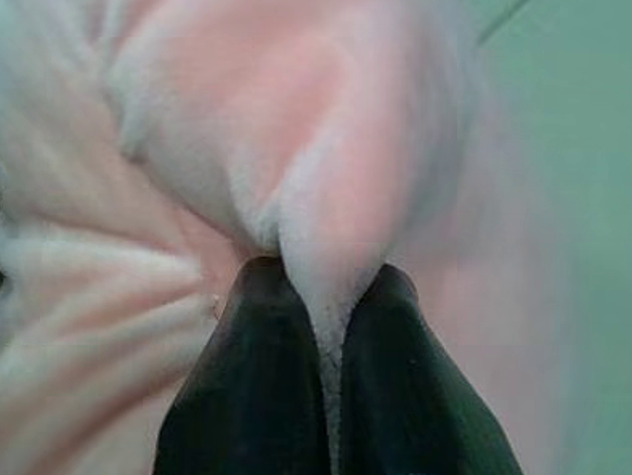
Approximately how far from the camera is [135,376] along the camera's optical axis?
0.10 metres

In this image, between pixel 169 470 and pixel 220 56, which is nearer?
pixel 169 470

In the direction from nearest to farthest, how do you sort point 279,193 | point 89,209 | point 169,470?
1. point 169,470
2. point 279,193
3. point 89,209

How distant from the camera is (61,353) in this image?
107 mm

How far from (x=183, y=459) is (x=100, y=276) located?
0.06 m

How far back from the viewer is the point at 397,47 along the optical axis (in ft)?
0.34

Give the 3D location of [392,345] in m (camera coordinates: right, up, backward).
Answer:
(0.008, -0.012, -0.071)

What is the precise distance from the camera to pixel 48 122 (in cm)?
11.6

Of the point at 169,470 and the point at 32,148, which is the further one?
the point at 32,148

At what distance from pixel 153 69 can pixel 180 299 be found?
0.04m

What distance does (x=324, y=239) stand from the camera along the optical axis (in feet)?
0.26

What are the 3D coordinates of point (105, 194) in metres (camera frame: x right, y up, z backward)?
(-0.037, 0.007, -0.112)

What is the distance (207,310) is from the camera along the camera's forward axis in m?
0.10

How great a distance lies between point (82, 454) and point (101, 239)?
0.118 ft

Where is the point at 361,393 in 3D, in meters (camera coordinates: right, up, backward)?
(0.004, -0.016, -0.068)

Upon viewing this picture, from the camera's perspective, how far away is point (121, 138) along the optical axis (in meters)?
0.11

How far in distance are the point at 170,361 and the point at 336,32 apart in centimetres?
5.7

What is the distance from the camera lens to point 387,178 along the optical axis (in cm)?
8.6

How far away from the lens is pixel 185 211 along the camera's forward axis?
10.7 centimetres

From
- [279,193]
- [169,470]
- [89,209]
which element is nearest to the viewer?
[169,470]

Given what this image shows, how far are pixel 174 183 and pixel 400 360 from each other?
5.2cm

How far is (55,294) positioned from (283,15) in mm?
62

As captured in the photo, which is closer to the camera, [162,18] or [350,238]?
[350,238]
